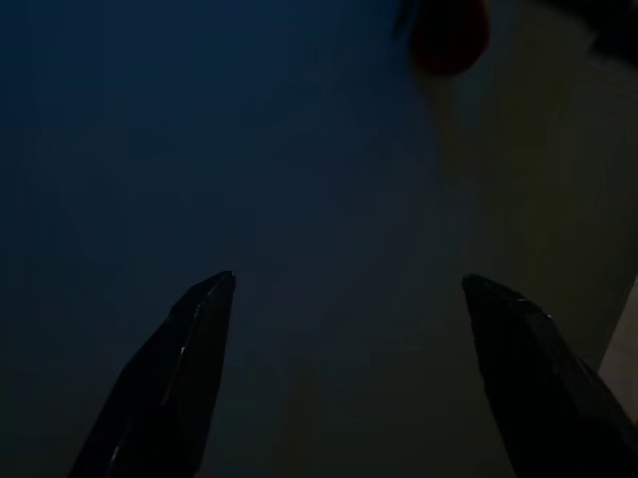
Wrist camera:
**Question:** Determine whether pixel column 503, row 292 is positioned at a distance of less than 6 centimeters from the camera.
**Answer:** No

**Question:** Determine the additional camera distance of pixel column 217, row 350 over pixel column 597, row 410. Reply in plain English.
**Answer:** 3.0 centimeters behind.

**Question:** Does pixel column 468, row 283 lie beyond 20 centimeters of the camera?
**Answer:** No

